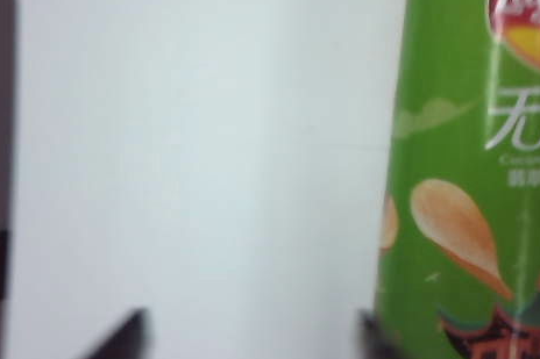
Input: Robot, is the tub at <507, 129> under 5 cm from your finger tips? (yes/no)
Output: no
